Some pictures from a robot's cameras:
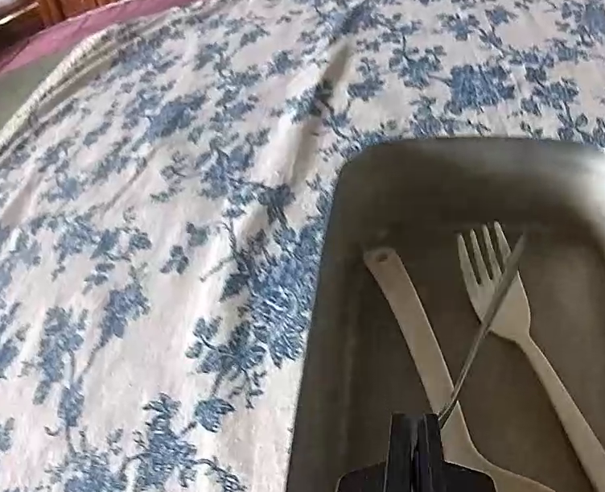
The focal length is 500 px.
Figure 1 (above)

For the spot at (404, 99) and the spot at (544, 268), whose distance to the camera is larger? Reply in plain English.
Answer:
Between the spot at (404, 99) and the spot at (544, 268), the object deeper in the scene is the spot at (404, 99).
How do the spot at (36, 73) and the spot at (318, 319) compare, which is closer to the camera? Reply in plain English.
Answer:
Looking at the spot at (36, 73) and the spot at (318, 319), the camera sits closer to the spot at (318, 319).
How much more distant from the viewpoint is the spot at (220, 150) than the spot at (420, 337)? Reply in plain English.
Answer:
From the camera, the spot at (220, 150) is more distant than the spot at (420, 337) by 13.2 cm.
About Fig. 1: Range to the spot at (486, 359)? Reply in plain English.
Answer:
The range from the camera to the spot at (486, 359) is 18.4 cm.
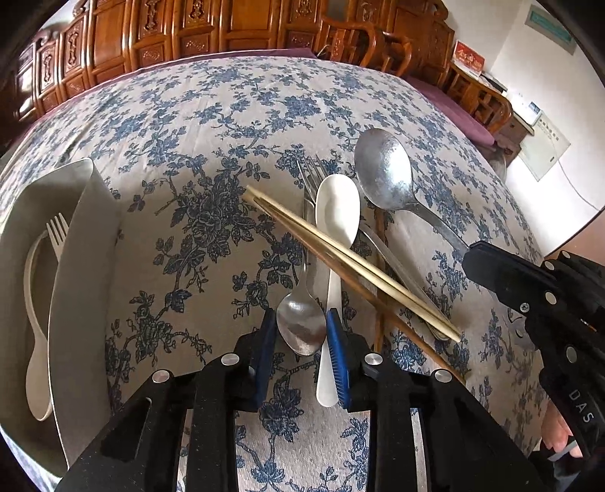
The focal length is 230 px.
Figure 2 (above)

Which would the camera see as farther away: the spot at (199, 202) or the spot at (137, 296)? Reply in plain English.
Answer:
Of the spot at (199, 202) and the spot at (137, 296), the more remote from the camera is the spot at (199, 202).
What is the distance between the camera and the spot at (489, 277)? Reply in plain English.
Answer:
Measured from the camera, the spot at (489, 277) is 8.2 cm away.
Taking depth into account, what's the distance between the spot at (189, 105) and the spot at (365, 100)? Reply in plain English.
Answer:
A straight line from the spot at (189, 105) to the spot at (365, 100) would be 26.6 cm long.
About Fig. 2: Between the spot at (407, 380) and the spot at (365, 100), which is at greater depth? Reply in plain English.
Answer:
Between the spot at (407, 380) and the spot at (365, 100), the object deeper in the scene is the spot at (365, 100).
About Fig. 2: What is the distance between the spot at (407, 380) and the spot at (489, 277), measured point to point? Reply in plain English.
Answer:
The spot at (489, 277) lies at a distance from the spot at (407, 380) of about 6.4 cm.
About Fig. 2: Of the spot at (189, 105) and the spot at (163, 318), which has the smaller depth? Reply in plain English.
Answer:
Of the spot at (189, 105) and the spot at (163, 318), the lower depth value goes to the spot at (163, 318).
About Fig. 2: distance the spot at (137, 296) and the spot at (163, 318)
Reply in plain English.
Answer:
Taking depth into account, the spot at (137, 296) and the spot at (163, 318) are 2.6 cm apart.
